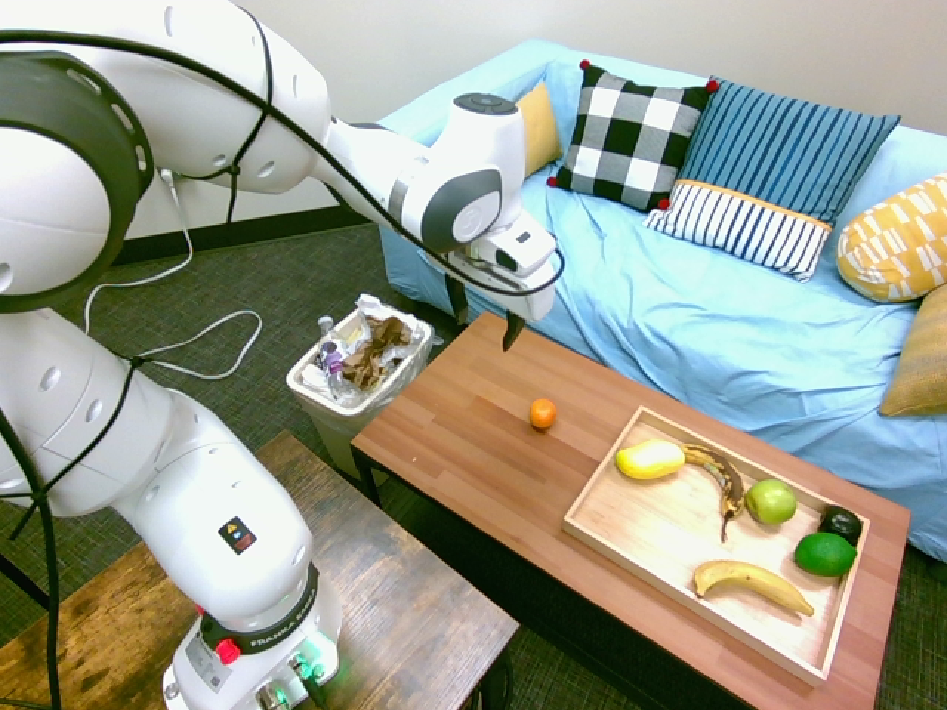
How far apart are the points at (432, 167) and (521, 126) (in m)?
0.111
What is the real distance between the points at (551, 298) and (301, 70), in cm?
43.5
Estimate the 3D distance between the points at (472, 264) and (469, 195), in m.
0.194
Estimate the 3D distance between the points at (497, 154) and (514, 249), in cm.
12.1
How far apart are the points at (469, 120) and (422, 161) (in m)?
0.064
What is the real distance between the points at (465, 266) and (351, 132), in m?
0.383
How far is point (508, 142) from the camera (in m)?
0.624
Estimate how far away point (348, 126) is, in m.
0.424
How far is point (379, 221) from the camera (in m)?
0.648
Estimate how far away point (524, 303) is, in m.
0.764
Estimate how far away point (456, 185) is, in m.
0.594
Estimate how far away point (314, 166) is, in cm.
40.6
